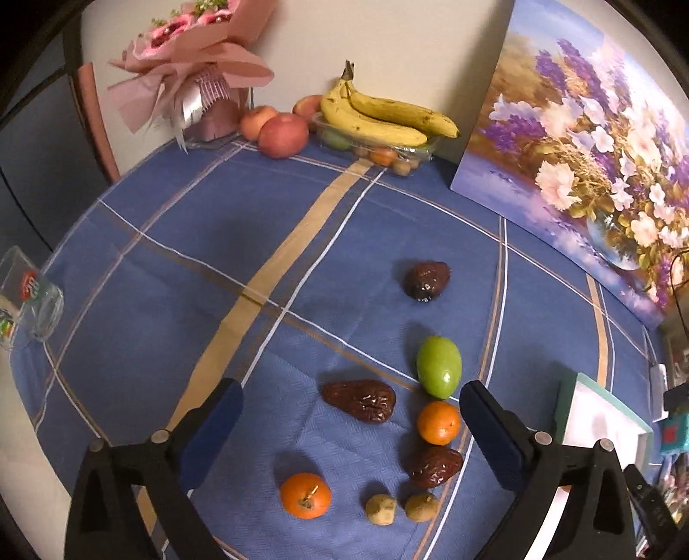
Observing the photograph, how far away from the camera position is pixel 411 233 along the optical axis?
0.287m

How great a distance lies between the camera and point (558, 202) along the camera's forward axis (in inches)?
10.88

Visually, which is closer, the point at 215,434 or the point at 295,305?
the point at 215,434

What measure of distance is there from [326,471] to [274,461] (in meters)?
0.039

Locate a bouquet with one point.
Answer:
[189,73]

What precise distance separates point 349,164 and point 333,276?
202mm

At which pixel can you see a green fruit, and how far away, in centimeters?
[439,366], 18.8 centimeters

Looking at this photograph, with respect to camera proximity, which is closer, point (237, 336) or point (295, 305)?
point (237, 336)

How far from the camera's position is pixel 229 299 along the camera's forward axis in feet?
0.737

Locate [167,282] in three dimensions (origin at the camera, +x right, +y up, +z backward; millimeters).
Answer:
(-186, 21, -225)

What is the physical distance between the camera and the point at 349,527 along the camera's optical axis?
0.146 metres

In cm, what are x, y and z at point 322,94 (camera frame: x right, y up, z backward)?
(-4.6, 36.2, -35.4)

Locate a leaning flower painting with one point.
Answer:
(581, 142)

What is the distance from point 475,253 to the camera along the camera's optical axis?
0.285m

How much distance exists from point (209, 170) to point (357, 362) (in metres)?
0.341

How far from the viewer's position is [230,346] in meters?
0.204

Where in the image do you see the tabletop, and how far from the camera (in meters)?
(181, 241), 0.251 meters

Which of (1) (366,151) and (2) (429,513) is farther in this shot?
(1) (366,151)

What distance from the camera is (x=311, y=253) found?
259 millimetres

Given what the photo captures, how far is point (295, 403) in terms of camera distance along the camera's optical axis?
190 millimetres

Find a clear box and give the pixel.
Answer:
(379,153)

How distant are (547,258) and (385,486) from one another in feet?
1.197
